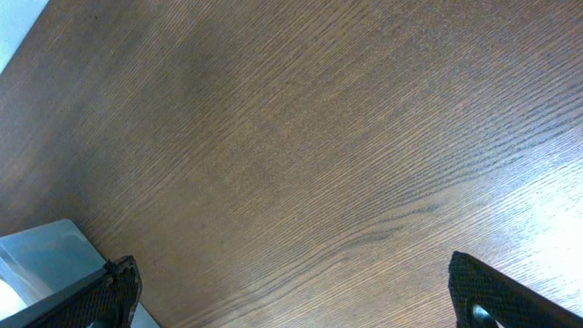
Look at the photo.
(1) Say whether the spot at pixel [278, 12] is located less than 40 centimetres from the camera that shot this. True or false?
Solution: True.
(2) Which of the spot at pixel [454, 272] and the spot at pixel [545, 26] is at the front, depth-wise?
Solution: The spot at pixel [454, 272].
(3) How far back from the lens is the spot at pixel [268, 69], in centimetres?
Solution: Roughly 29 centimetres.
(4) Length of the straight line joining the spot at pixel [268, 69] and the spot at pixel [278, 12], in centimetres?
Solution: Roughly 5 centimetres.
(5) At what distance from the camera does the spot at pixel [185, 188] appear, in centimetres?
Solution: Roughly 33 centimetres.
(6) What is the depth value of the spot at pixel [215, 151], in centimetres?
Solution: Roughly 32 centimetres.
